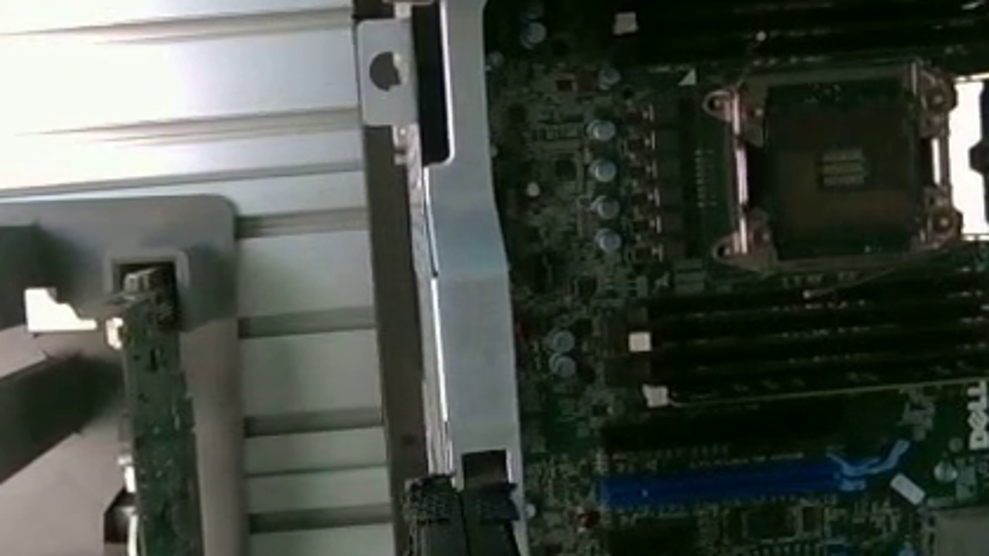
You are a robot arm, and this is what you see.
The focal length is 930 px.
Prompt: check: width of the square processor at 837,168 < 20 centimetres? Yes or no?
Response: yes

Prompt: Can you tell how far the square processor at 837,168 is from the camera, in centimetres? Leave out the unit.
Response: 34.9

